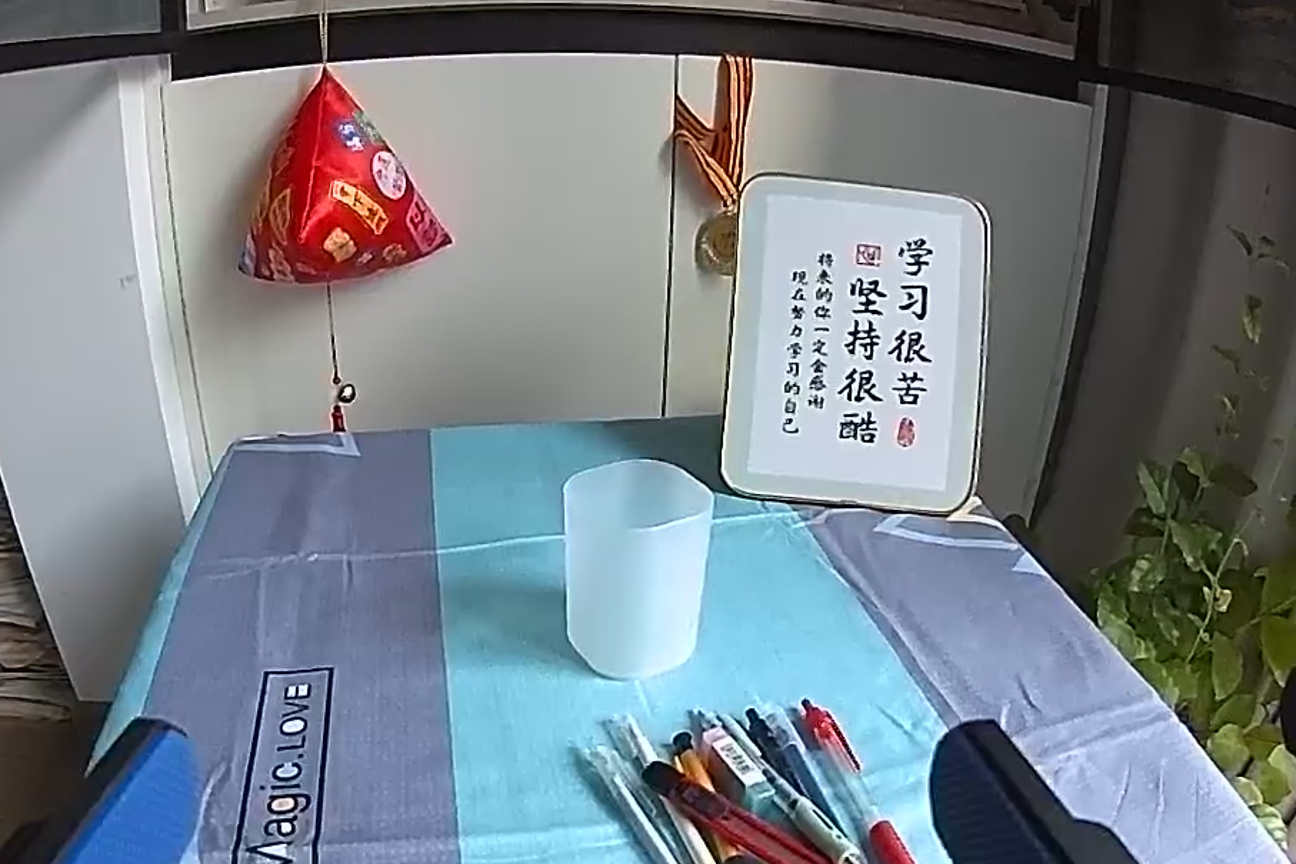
**Question:** For a 4.5 cm opening, is the frosted plastic cup narrow enough?
**Answer:** no

**Question:** How long would the frosted plastic cup be if I held it up to a ruler?
**Answer:** 12 cm, roughly.

**Question:** Need the closer of the red pen at x=893, y=856 and the red ornament at x=345, y=212 to the camera.
**Answer:** The closer one is the red pen.

**Question:** What depth does the camera see the frosted plastic cup at?
**Answer:** Depth: 44 cm.

